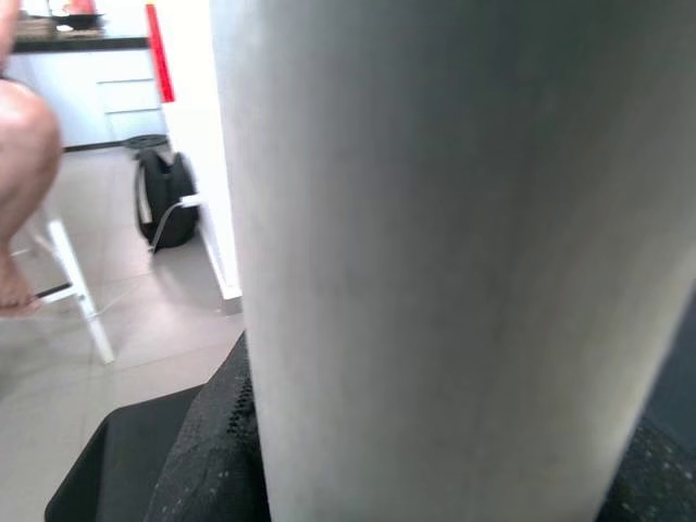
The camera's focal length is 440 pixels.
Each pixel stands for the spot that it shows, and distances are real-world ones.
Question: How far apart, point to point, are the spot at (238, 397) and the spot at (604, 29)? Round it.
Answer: Just about 0.06 meters.

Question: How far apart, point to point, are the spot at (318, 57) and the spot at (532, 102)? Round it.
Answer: Just about 0.02 meters.

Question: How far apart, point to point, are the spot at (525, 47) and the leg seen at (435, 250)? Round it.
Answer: Just about 0.02 meters.

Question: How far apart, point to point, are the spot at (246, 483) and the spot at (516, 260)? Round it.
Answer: Just about 0.05 meters.

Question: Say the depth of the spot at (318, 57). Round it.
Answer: Estimated at 0.04 meters.

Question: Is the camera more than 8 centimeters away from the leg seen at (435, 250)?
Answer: No

